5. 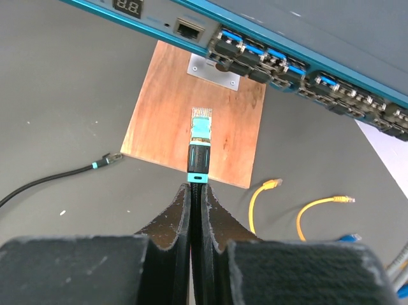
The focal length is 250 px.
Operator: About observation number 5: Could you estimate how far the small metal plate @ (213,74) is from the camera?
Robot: 45.7cm
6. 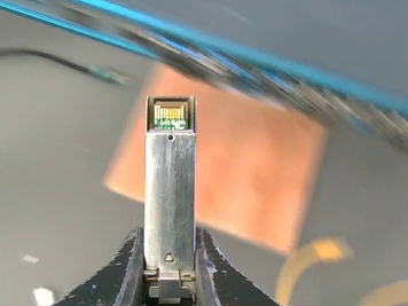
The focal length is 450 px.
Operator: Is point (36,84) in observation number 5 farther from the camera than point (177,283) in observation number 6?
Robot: yes
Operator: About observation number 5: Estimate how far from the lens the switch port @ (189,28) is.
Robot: 14.4cm
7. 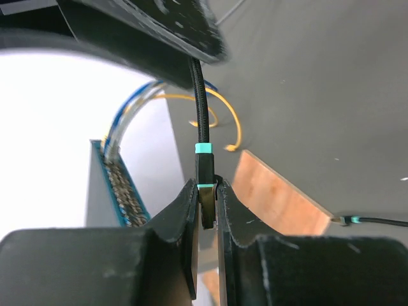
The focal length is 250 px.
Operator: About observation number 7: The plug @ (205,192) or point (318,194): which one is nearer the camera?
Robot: the plug @ (205,192)
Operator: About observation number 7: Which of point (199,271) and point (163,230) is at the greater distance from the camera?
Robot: point (199,271)
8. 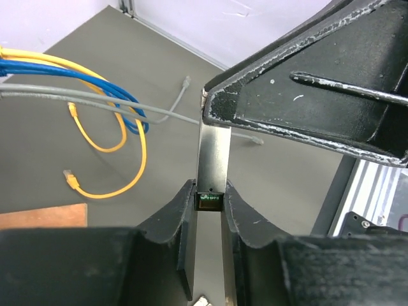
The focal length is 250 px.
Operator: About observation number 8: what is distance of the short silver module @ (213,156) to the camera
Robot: 10.8cm
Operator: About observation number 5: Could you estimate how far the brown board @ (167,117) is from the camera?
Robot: 41.5cm
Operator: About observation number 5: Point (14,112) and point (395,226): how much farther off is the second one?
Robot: 16.4cm
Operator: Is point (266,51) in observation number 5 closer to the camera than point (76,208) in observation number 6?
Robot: yes
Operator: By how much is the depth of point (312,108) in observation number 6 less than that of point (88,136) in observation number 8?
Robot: 22.5cm
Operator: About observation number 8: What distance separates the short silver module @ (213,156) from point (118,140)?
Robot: 43.5cm
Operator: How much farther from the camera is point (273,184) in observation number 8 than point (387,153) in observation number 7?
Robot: 18.7cm
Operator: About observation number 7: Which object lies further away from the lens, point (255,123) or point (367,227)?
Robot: point (255,123)
